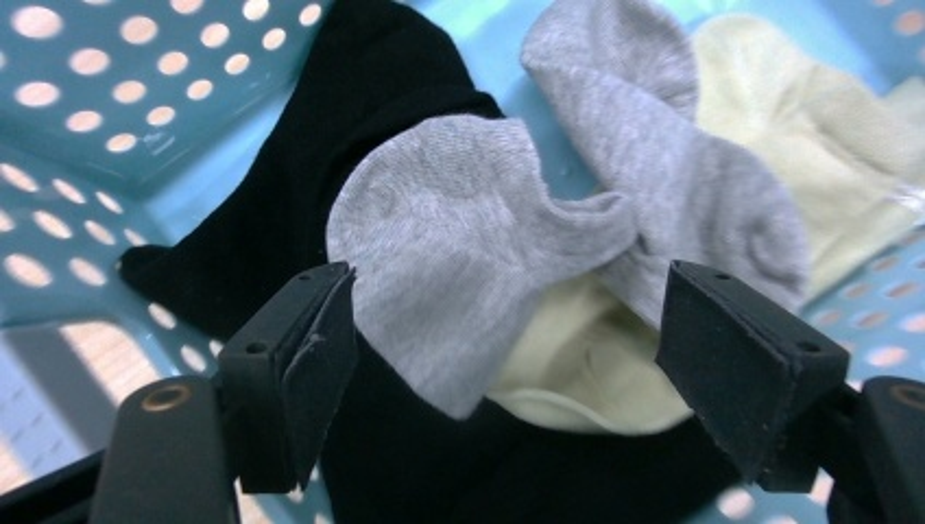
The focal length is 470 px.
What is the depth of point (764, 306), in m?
0.077
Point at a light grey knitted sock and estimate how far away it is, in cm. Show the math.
Pixel: (457, 239)
Edge pixels: (371, 153), (532, 306)
Span in pixels = sqrt((532 - 371)**2 + (306 - 153)**2) = 222 px
Physical span ~ 6.5 cm
Distance from the camera = focal length * physical span / span in pixels = 470 * 6.5 / 222 = 13.8 cm
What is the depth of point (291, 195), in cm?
16.2
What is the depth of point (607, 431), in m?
0.143
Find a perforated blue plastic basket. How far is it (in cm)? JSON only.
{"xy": [145, 84], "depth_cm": 13.9}
